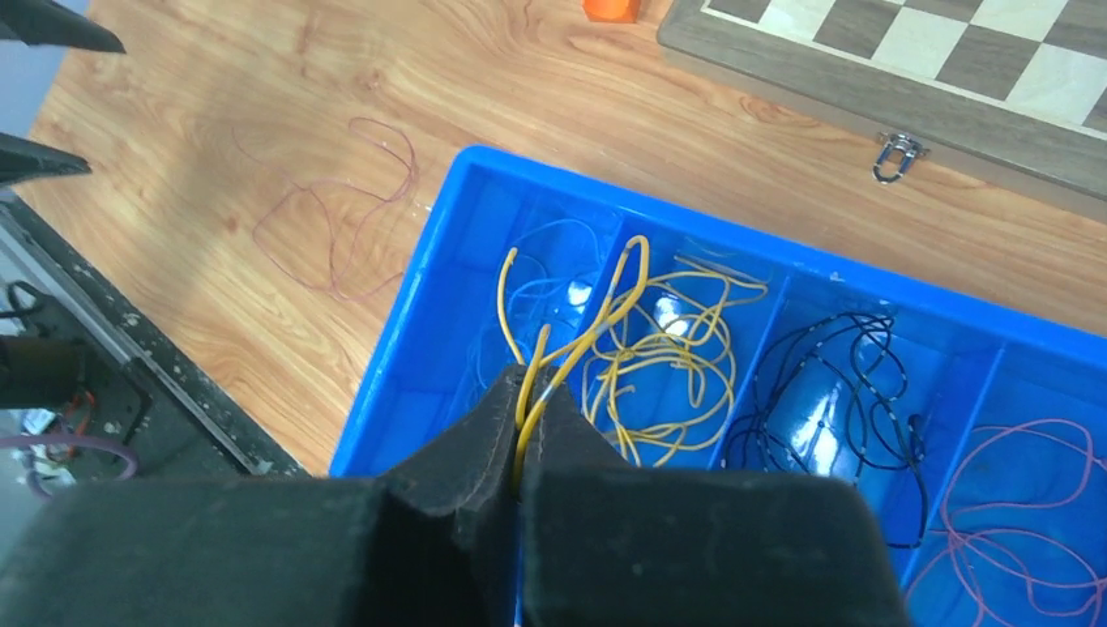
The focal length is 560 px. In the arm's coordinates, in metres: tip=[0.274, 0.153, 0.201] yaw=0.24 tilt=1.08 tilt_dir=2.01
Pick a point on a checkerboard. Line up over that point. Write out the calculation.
Checkerboard: at (1012, 52)
Where the gripper would land: (652, 393)
Gap right in the image ≈ 0.178 m
Gap up in the image ≈ 0.153 m
Image right, in the arm's axes = (cos(yaw), sin(yaw)) = (cos(0.24), sin(0.24)) = (0.971, 0.238)
Image up, in the arm's axes = (-sin(yaw), cos(yaw)) = (-0.238, 0.971)
Move = gap right · image right + gap up · image up = 0.178 · (0.971, 0.238) + 0.153 · (-0.238, 0.971) = (0.136, 0.191) m
Target = tip + move = (0.274, 0.153) + (0.136, 0.191) = (0.410, 0.344) m
Distance to move = √(0.136² + 0.191²) = 0.234 m
Already lined up (within 0.02 m)? 0.234 ≥ 0.02, so no
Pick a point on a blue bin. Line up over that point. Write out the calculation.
Blue bin: at (436, 366)
Where the gripper would land: (652, 393)
Gap right in the image ≈ -0.119 m
Gap up in the image ≈ 0.016 m
Image right, in the arm's axes = (cos(yaw), sin(yaw)) = (cos(0.24), sin(0.24)) = (0.971, 0.238)
Image up, in the arm's axes = (-sin(yaw), cos(yaw)) = (-0.238, 0.971)
Move = gap right · image right + gap up · image up = -0.119 · (0.971, 0.238) + 0.016 · (-0.238, 0.971) = (-0.119, -0.013) m
Target = tip + move = (0.274, 0.153) + (-0.119, -0.013) = (0.155, 0.140) m
Distance to move = √((-0.119)² + (-0.013)²) = 0.120 m
Already lined up (within 0.02 m)? 0.120 ≥ 0.02, so no
